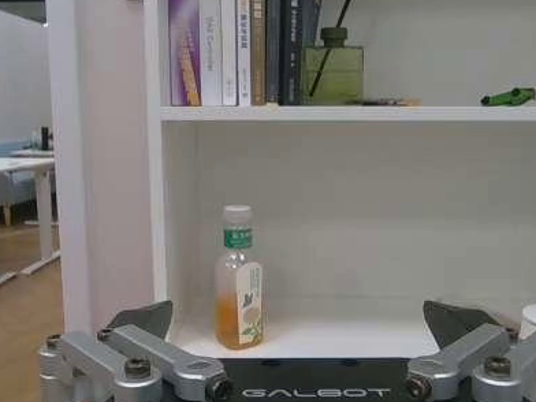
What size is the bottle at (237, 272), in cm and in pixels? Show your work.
Physical span ≈ 20.7 cm
Edges: (236, 205), (240, 349)
Span in pixels = √((240 - 236)² + (349 - 205)²) = 144 px
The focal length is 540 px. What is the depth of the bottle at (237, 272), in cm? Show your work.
Distance from the camera = focal length · physical span / span in pixels = 540 · 20.7 / 144 = 77.6 cm
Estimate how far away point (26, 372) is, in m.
2.27
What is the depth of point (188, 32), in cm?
76.1
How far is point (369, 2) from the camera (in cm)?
91.8
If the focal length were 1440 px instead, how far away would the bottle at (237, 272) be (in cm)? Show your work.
Distance from the camera = focal length · physical span / span in pixels = 1440 · 20.7 / 144 = 207.0 cm
